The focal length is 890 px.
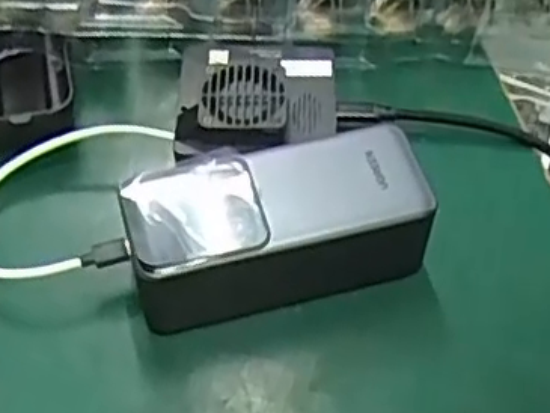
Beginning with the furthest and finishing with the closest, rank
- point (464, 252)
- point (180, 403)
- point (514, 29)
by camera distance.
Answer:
point (514, 29)
point (464, 252)
point (180, 403)

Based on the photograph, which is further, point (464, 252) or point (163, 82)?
point (163, 82)

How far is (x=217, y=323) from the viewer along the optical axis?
0.39 metres

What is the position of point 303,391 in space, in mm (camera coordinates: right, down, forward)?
(12, 78, 376)

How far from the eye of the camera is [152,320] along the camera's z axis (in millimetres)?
391

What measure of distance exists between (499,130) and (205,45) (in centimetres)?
15.6

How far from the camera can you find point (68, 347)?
0.38m

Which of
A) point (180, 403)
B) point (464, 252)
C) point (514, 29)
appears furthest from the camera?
point (514, 29)

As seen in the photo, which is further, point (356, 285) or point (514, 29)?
point (514, 29)

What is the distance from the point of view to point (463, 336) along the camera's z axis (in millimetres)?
399

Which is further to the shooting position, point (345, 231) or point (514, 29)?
point (514, 29)

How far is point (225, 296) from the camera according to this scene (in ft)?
1.28

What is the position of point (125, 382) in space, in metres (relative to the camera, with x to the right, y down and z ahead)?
(-0.063, 0.074, 0.372)

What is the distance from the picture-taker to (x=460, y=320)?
1.321 feet

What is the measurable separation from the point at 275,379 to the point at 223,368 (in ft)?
0.07

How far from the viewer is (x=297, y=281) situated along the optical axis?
0.39 m

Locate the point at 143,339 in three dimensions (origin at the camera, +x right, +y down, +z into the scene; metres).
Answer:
(-0.057, 0.058, 0.386)

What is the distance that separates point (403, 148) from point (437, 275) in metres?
0.06

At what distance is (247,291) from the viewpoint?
389 millimetres

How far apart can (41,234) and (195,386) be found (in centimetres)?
11.1

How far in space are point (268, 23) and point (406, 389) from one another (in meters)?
0.19

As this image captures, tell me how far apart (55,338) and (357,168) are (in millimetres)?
150

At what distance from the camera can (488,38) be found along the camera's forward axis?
0.47 metres
